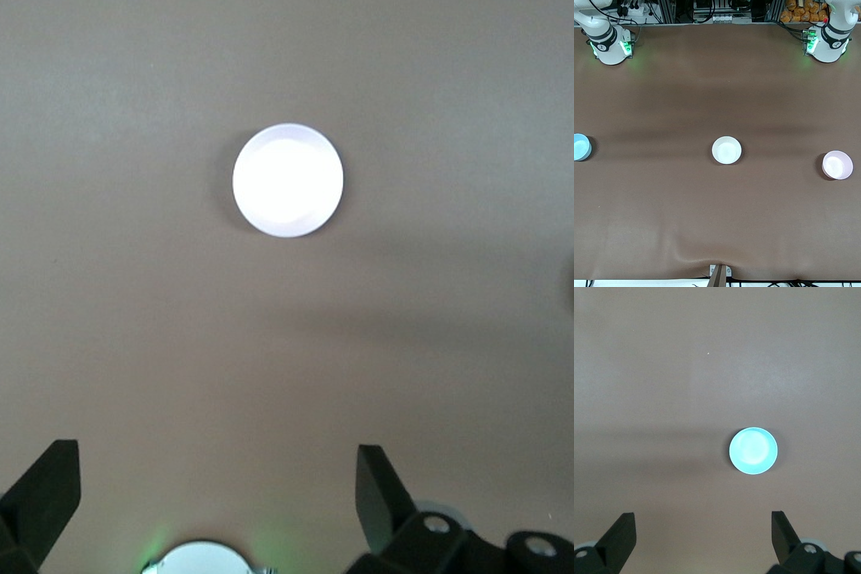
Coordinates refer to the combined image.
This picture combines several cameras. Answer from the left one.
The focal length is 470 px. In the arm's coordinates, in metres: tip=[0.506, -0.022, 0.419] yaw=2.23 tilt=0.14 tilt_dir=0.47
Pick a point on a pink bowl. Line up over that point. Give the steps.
Pink bowl: at (290, 181)
Where the gripper would land: (248, 267)
Gap right in the picture ≈ 0.050 m
Gap up in the picture ≈ 0.103 m
Picture right, in the arm's axes = (cos(yaw), sin(yaw)) = (cos(2.23), sin(2.23)) = (-0.612, 0.790)
Picture up, in the arm's axes = (-sin(yaw), cos(yaw)) = (-0.790, -0.612)
Move = gap right × picture right + gap up × picture up = 0.050 × (-0.612, 0.790) + 0.103 × (-0.790, -0.612) = (-0.112, -0.024) m
New position = tip + move = (0.506, -0.022) + (-0.112, -0.024) = (0.394, -0.046) m
Distance to move = √((-0.112)² + (-0.024)²) = 0.115 m
Lined up before the move (within 0.02 m)? 0.115 ≥ 0.02, so no
